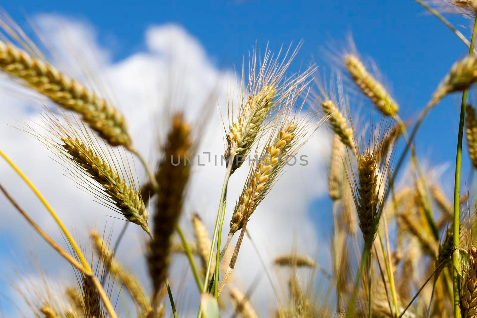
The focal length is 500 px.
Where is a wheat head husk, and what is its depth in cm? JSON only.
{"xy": [169, 197], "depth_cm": 23.5}
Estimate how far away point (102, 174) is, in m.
0.308
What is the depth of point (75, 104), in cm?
25.2
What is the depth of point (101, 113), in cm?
25.4
